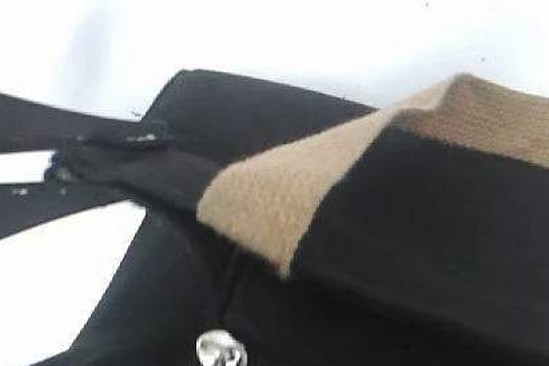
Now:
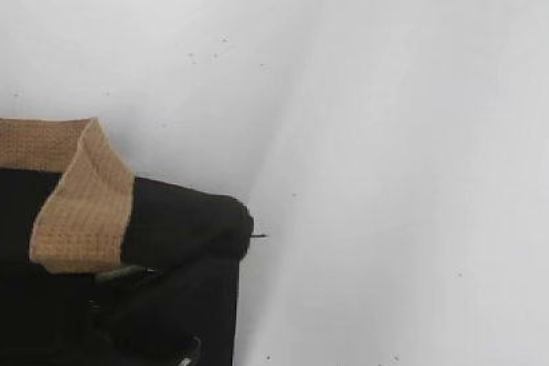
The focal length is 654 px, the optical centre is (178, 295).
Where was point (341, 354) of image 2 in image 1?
out of view
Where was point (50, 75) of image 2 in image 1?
[538, 33]
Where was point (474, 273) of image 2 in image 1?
out of view
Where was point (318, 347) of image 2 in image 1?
out of view
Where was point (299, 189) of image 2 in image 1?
out of view
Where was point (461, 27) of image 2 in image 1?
out of view
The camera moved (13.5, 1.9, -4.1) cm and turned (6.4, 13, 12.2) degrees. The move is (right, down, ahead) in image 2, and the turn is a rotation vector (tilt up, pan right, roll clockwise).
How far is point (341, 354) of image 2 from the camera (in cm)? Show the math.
Match in image 1: out of view, so can't triangulate
Depth by eye ≈ 37.2 cm
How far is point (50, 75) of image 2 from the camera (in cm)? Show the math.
Match in image 1: (538, 33)
Lens distortion: small
Corrected for the turn = (538, 33) rotated by (-6.4, -13, -12.2) degrees = (308, 85)
Parallax in x = 308 - 50 = 258 px
Pixels from centre = 308 - 178 = 130 px
Depth = (focal length × move right - pixels from centre × move ahead) / parallax = (654 × 13.5 - 130 × (-4.1)) / 258 = (8829 - (-533)) / 258 = 9362 / 258 = 36.3 cm
